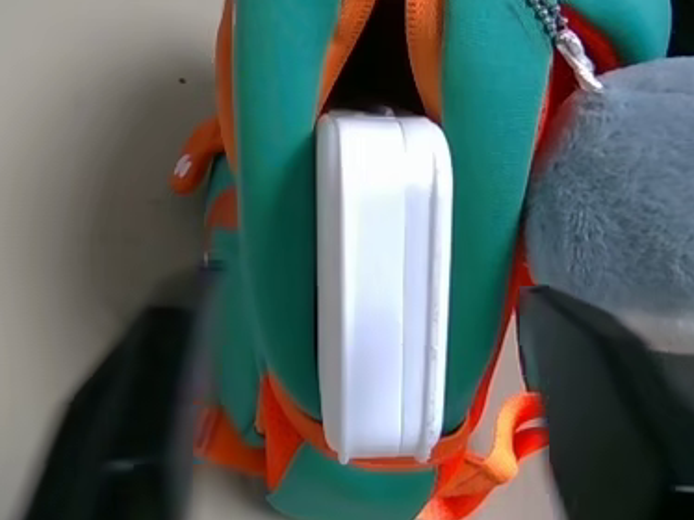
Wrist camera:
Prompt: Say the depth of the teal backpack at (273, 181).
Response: 6.9 in, roughly.

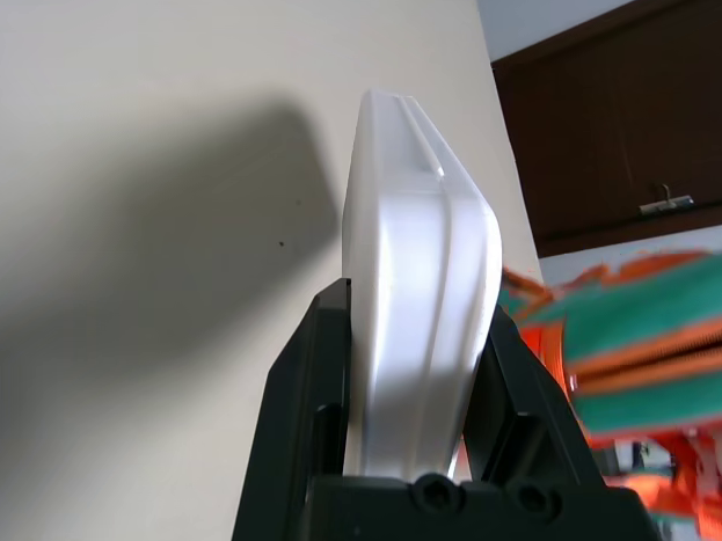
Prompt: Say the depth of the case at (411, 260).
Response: 3.4 in, roughly.

